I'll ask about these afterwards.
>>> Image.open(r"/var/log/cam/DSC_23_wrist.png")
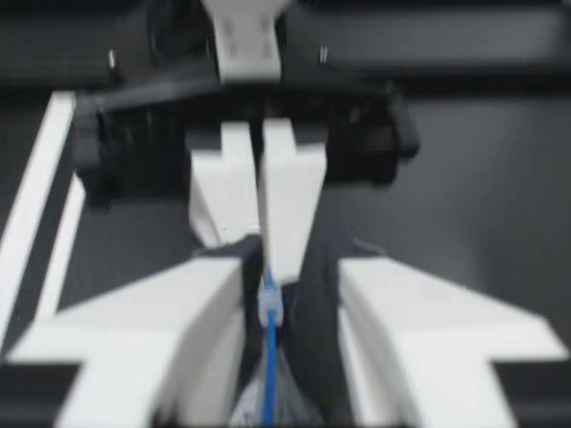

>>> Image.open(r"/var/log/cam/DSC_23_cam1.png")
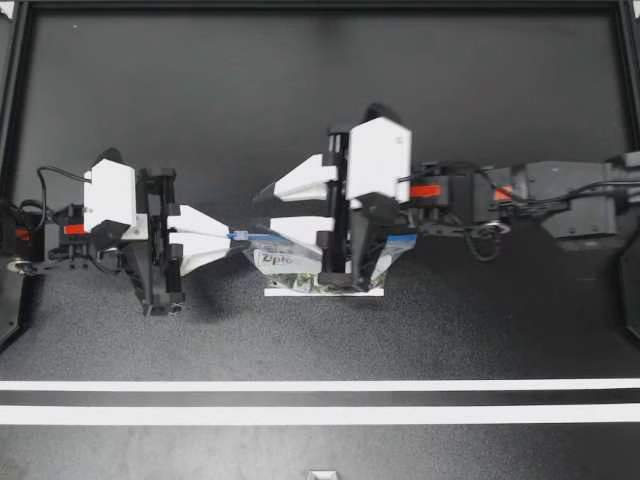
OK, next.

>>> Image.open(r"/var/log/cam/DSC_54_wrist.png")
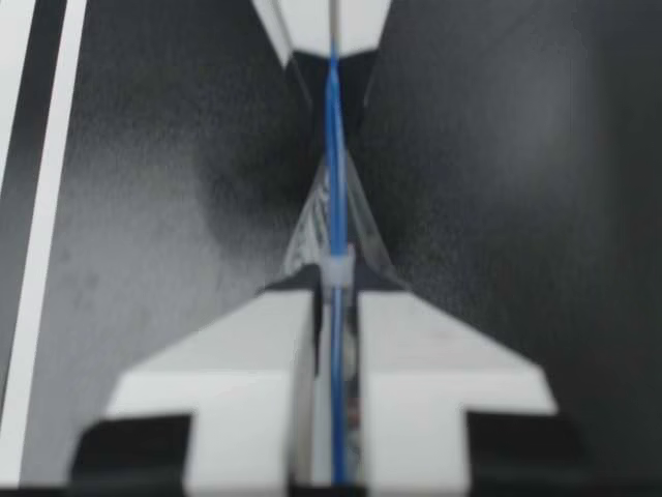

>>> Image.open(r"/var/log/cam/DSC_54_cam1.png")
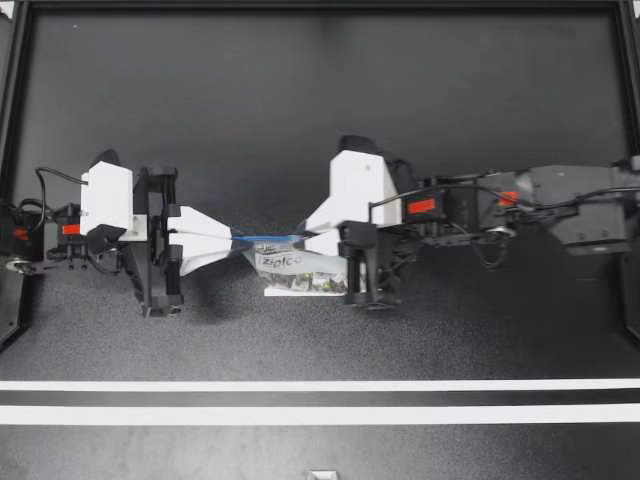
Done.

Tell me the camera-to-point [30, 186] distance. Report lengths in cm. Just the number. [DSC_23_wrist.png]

44.3

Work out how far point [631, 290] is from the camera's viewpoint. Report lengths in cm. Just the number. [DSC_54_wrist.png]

31.1

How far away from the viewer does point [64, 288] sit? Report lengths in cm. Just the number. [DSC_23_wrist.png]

38.5

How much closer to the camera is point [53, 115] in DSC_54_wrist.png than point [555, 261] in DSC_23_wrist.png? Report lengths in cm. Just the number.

8.3

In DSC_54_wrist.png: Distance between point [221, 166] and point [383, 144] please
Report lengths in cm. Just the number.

8.1

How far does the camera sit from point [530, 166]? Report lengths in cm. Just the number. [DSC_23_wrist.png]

47.5

